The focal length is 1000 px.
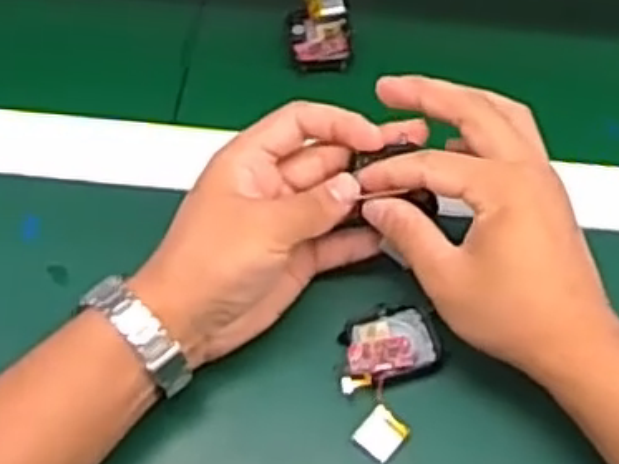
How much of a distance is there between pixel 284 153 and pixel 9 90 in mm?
354

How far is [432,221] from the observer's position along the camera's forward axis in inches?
17.69

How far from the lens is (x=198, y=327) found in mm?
450

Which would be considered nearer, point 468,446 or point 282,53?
point 468,446

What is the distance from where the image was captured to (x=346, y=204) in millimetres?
467

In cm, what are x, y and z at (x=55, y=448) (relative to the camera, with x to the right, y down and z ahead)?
(-10.5, 9.0, 41.8)

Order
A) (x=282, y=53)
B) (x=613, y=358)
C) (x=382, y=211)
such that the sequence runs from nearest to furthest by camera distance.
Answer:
(x=613, y=358), (x=382, y=211), (x=282, y=53)

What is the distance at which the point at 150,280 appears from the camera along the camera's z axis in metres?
0.45

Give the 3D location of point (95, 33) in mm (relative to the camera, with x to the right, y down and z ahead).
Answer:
(-167, -155, 793)

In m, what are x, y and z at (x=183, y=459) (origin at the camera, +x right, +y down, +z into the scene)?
(-0.059, 0.106, 0.465)

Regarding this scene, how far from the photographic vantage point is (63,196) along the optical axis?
1.738 feet

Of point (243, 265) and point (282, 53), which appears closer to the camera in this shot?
point (243, 265)

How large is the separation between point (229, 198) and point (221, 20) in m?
0.18

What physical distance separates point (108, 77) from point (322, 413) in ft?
1.37

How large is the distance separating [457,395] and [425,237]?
0.08 m

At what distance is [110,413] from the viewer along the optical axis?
1.420 ft

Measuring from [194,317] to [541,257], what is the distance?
0.15 meters

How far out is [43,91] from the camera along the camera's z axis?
2.503 ft

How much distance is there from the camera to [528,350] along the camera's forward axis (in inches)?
16.56

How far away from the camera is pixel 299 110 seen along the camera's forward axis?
0.47m

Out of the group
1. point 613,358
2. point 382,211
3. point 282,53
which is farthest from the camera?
point 282,53

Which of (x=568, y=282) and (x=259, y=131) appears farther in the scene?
(x=259, y=131)

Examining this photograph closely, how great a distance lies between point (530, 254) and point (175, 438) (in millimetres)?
186
